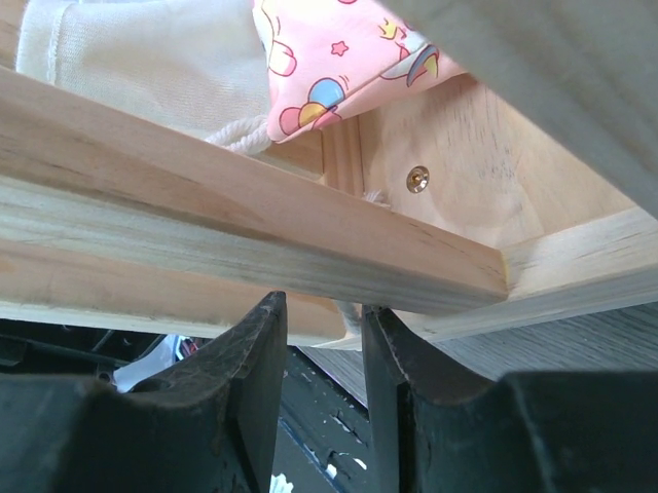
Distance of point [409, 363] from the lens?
around 8.8 cm

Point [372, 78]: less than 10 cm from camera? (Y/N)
N

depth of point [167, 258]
around 8.1 cm

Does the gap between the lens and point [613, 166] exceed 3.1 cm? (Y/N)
Y

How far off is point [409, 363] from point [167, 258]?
around 5.1 cm

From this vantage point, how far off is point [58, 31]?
around 14.0 cm

